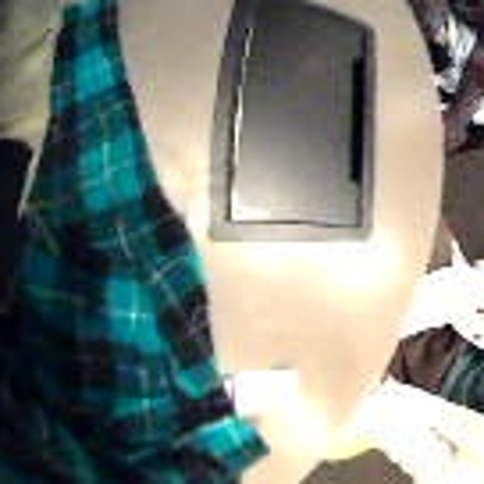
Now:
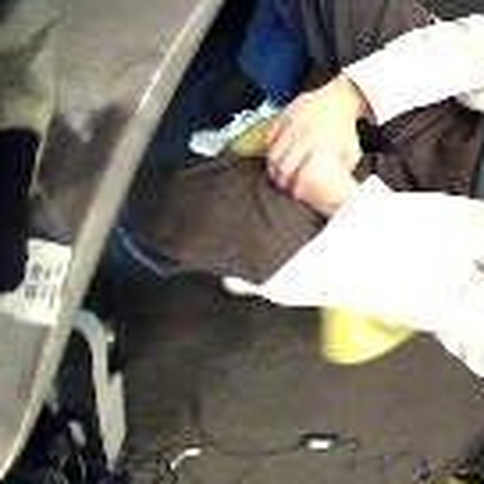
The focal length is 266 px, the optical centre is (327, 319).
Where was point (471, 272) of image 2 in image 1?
[426, 431]
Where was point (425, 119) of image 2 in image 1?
[423, 329]
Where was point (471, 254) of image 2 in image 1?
[429, 426]
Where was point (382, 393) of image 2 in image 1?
[328, 471]
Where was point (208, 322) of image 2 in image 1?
hidden
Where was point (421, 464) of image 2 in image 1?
out of view
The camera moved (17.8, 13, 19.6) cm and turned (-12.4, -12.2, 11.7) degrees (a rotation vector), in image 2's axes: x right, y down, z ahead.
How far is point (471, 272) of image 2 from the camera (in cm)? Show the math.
In image 1: (426, 431)
Lens distortion: too large to triangulate
Depth by eye ≈ 28.8 cm
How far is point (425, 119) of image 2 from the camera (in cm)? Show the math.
In image 1: (423, 329)
Lens distortion: too large to triangulate
Depth by eye ≈ 30.5 cm
